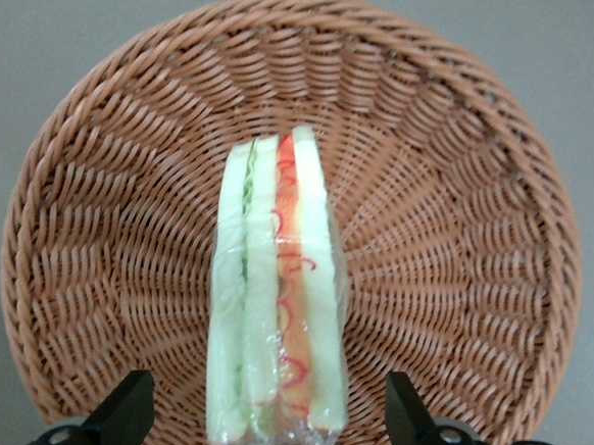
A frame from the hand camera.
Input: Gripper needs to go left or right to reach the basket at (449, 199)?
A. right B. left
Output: A.
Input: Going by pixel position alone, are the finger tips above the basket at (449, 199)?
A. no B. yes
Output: A.
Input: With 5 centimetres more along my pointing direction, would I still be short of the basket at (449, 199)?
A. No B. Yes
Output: B.
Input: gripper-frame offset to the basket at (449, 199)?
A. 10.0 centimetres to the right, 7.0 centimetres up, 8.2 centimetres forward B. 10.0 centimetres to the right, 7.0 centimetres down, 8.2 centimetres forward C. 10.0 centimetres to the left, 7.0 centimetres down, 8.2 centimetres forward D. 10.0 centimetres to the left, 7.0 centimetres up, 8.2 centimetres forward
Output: A.
